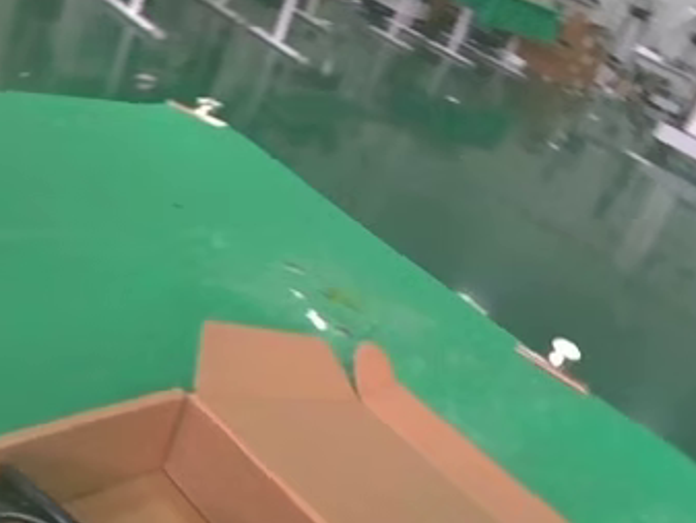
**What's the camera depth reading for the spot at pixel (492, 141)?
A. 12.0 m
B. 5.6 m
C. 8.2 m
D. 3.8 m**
D.

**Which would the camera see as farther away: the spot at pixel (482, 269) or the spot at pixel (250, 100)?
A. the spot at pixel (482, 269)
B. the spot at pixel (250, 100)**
B.

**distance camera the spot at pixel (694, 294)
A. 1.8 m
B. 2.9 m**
B.

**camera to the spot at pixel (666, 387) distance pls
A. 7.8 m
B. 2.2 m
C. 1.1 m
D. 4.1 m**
B.

